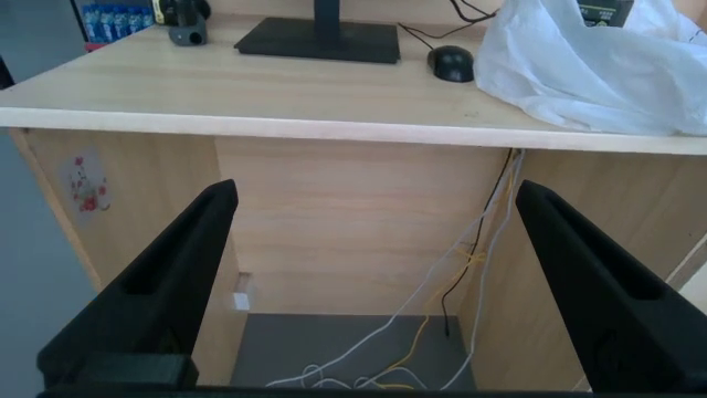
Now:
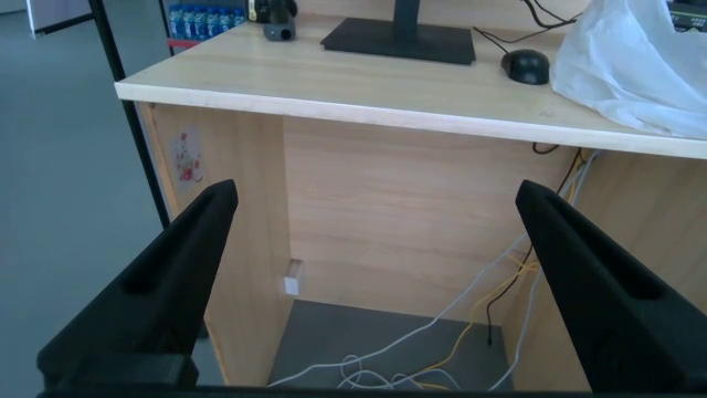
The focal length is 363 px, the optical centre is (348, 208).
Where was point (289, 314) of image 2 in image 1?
[244, 330]
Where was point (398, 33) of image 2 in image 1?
[320, 33]
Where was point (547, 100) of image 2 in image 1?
[472, 98]
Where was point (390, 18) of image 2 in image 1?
[311, 16]
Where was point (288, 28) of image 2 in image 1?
[198, 31]
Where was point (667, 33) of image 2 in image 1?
[578, 28]
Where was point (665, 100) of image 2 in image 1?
[582, 95]
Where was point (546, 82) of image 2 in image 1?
[470, 79]
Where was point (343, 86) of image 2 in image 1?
[254, 96]
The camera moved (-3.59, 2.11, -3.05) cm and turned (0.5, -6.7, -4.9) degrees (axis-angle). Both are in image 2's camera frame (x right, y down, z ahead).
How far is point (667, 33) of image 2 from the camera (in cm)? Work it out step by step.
In image 1: (578, 28)
Lens distortion: too large to triangulate
Depth ≈ 33.4 cm
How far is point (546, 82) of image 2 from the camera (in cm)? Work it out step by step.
In image 1: (470, 79)
Lens distortion: small
Corrected for the turn = (470, 79) rotated by (-0.5, 6.7, 4.9) degrees = (530, 89)
Parallax in x = 530 − 546 = -16 px
Pixels from centre = 530 − 348 = 182 px
Depth = (focal length × move right − pixels from centre × move ahead) ÷ parallax = (363 × (-3.59) − 182 × (-3.05)) ÷ (-16) = (-1303.17 − (-555.1)) ÷ (-16) = -748.07 ÷ (-16) = 46.8 cm
